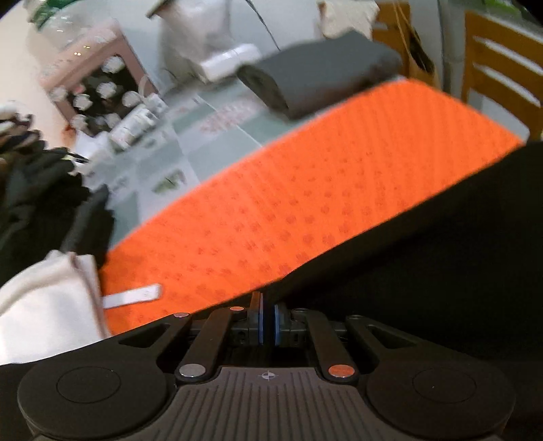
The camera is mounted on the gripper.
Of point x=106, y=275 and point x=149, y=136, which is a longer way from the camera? From the camera's viewpoint, the farther of point x=106, y=275 and point x=149, y=136 is point x=149, y=136.
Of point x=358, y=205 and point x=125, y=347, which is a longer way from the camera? From the camera's viewpoint, the farther of point x=358, y=205 and point x=125, y=347 is point x=358, y=205.
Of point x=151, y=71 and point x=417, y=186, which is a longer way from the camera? From the camera's viewpoint, the farther of point x=151, y=71 and point x=417, y=186 is point x=151, y=71.
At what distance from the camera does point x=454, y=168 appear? Looking through the camera, point x=454, y=168 is about 21.1 centimeters away.
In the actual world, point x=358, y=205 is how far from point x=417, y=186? The segment joining point x=358, y=205 and point x=417, y=186 has a length of 6.6 centimeters.
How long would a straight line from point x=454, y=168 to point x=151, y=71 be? From point x=454, y=168 to point x=151, y=71 it is 92.9 centimeters.
